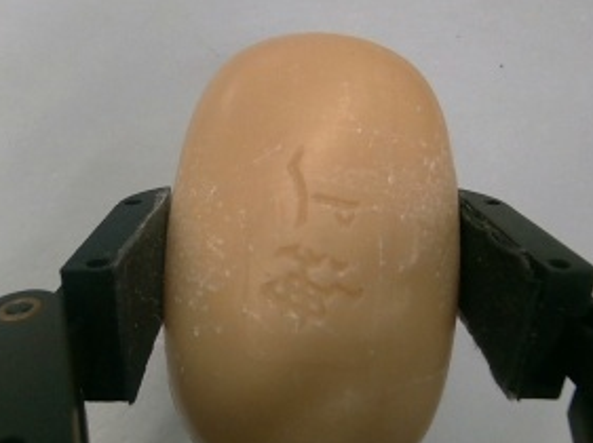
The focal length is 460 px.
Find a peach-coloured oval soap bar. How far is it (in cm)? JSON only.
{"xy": [313, 239], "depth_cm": 7.9}
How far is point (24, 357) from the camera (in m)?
0.062
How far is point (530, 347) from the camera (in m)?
0.076
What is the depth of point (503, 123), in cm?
16.5
